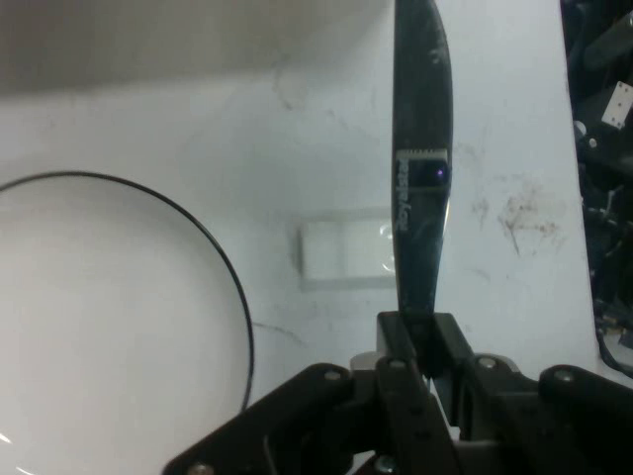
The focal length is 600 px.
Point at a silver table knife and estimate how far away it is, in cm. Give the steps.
Pixel: (420, 198)
Opposite edges: (392, 167), (451, 168)
Apparent size = √((451 - 392)² + (168 - 167)²) = 59 px
True size ≈ 1.7 cm
Distance = focal length · true size / apparent size = 600 · 1.7 / 59 = 17.3 cm
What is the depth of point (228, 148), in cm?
31.6
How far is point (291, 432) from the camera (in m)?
0.115
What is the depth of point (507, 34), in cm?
31.2
